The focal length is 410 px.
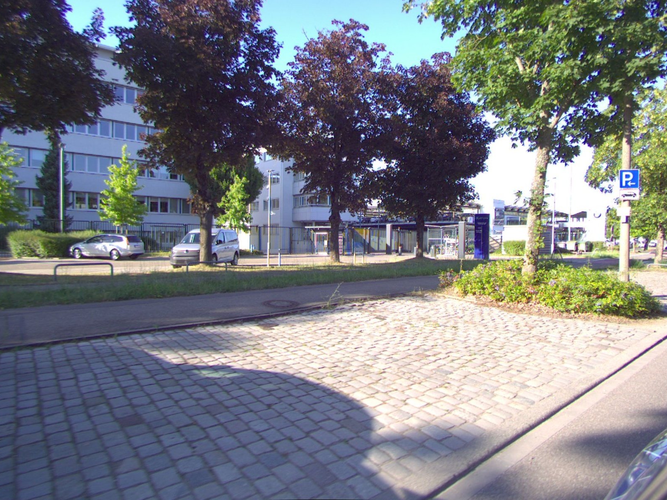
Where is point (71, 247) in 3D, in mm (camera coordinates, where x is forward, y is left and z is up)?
(24513, 15805, 125)

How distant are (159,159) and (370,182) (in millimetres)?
11763

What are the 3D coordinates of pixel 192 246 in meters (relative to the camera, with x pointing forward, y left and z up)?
(17.31, 5.95, 0.16)

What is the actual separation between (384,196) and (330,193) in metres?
5.04

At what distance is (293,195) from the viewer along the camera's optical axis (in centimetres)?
5962

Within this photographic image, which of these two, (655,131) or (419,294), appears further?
(655,131)

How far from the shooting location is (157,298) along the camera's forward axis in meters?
8.72

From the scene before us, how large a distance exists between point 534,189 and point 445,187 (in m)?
12.2

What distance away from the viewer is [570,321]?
7704 millimetres

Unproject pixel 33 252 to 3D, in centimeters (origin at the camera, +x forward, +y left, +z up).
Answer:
(2451, 1808, -15)

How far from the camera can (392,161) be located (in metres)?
24.9

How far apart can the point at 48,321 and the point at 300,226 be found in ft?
179

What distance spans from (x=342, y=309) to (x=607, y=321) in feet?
16.2

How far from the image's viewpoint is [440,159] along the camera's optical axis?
20.6 m

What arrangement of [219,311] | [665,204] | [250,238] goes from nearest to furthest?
[219,311], [665,204], [250,238]

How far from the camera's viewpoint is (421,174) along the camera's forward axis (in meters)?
22.3

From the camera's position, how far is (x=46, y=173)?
34595mm

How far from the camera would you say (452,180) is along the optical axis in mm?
22374

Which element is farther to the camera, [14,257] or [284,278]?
[14,257]

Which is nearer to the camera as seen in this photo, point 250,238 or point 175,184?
point 175,184

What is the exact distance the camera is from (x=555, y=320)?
25.4 feet

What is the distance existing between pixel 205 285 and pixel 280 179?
5023 cm

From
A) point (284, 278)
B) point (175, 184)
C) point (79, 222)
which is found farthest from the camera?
point (175, 184)
